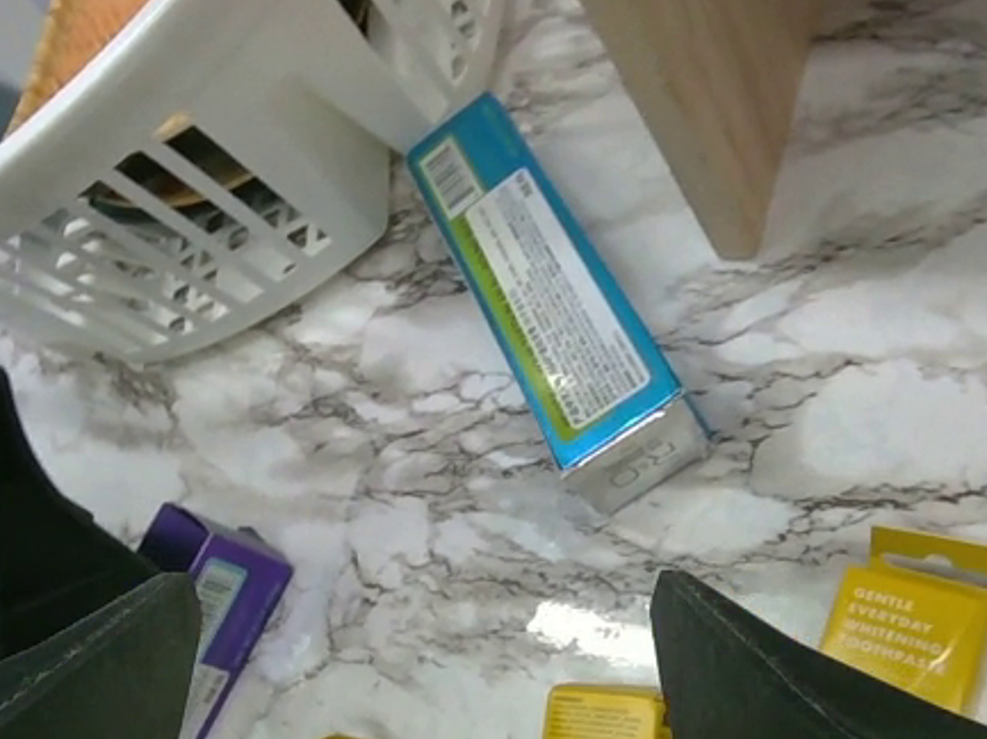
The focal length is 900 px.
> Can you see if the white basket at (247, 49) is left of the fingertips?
Yes.
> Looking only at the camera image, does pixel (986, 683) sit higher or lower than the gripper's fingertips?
Lower.
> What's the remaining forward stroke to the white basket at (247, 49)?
0.249 meters.
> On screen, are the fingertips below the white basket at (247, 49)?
Yes.
